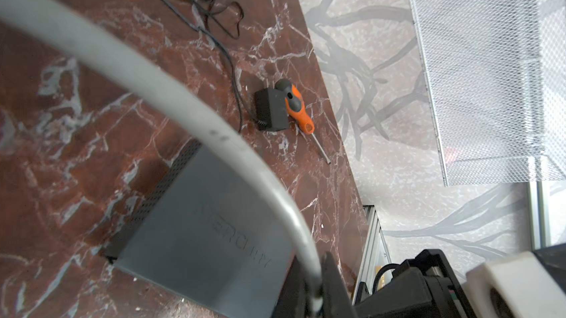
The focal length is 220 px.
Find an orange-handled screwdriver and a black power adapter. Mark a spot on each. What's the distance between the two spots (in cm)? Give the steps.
Orange-handled screwdriver: at (296, 107), depth ≈ 33.4 cm
Black power adapter: at (269, 97), depth ≈ 28.3 cm
Difference in the image plane ≈ 3.0 cm
Depth difference = 33.4 − 28.3 = 5.1 cm
Straight-line distance = √(difference in the image plane² + depth difference²) = √(3.0² + 5.1²) = 5.9 cm
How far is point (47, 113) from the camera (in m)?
0.133
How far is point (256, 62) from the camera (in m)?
0.309
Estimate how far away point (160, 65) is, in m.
0.196
